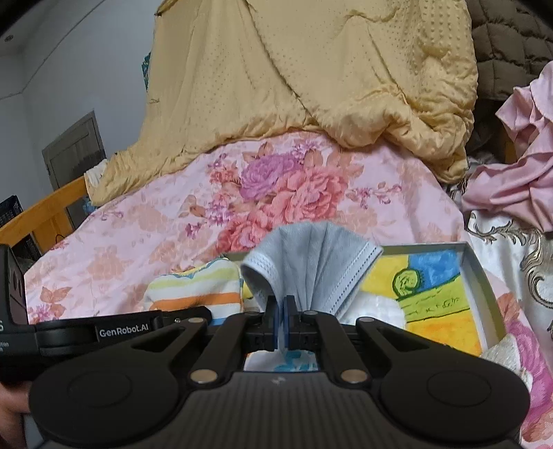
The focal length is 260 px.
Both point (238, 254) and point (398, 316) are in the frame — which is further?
point (238, 254)

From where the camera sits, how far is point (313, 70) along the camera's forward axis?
1.896ft

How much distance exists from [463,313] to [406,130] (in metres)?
0.352

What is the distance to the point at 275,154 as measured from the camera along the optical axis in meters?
0.547

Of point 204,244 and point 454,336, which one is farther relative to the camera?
point 204,244

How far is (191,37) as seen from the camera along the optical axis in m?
0.742

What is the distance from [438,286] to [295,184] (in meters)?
0.330

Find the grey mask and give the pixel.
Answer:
(318,263)

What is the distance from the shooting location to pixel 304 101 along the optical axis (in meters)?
0.548

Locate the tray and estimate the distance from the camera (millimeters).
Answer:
(479, 276), 213 millimeters

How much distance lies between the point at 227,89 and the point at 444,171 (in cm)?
61.2

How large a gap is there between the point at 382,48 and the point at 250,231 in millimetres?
633

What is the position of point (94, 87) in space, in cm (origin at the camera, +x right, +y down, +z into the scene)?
(-112.3, -92.4, 102.9)

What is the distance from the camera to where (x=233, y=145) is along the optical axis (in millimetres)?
598

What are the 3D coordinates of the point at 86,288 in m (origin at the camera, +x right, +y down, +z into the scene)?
(-0.314, 0.078, 0.324)

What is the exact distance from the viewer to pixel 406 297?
0.838 feet

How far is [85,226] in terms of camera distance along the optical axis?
42.7 cm

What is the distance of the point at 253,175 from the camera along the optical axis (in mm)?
535

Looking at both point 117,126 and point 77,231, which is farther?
point 117,126
